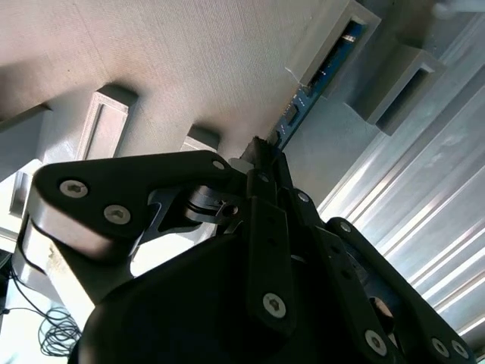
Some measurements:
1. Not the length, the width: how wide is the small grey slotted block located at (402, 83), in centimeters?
2.3 cm.
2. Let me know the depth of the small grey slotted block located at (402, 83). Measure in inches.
4.9 in.
